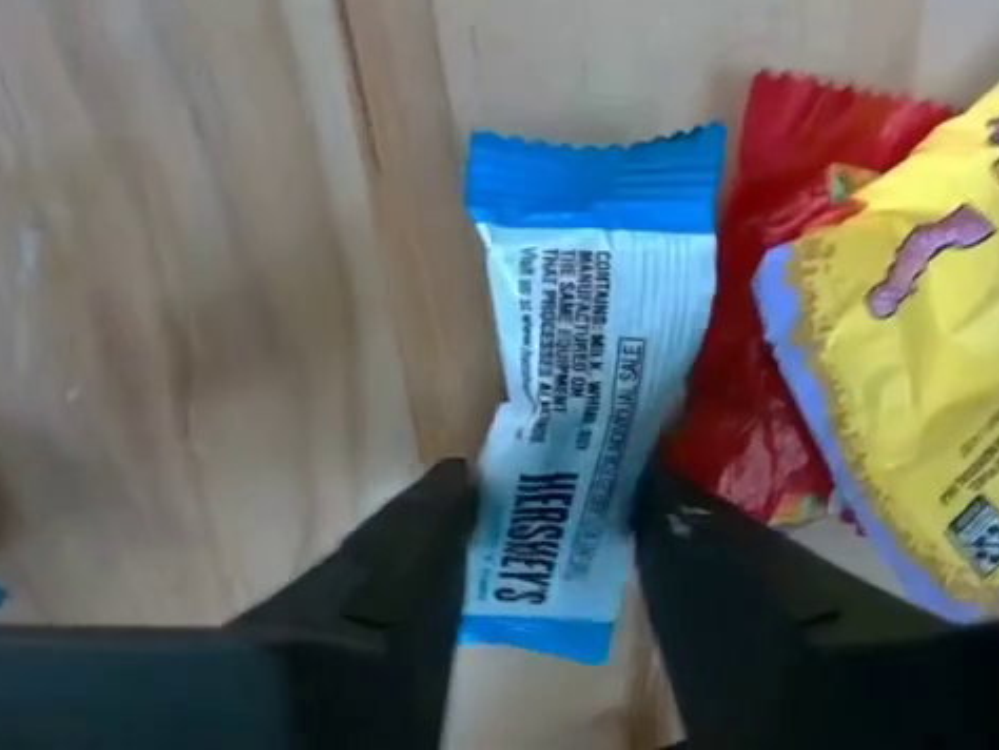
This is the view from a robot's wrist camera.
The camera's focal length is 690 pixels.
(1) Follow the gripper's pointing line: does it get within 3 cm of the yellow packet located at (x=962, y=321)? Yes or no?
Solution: No.
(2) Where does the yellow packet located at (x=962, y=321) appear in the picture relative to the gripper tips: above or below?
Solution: In the picture, the yellow packet located at (x=962, y=321) is above the gripper tips.
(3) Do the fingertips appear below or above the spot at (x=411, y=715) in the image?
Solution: In the image, the fingertips are above the spot at (x=411, y=715).
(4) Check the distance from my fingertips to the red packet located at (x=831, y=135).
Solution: The red packet located at (x=831, y=135) is 68 mm away.
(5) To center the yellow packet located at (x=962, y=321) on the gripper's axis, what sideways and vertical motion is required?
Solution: The alignment correction needed for the yellow packet located at (x=962, y=321) in the gripper's frame is 62 mm to the right and 28 mm up.
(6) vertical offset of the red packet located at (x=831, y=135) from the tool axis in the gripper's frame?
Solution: In gripper coordinates, the vertical correction needed to align with the red packet located at (x=831, y=135) is 55 mm up.
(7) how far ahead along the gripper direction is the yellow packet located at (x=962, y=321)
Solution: Roughly 6 mm ahead of the tips.
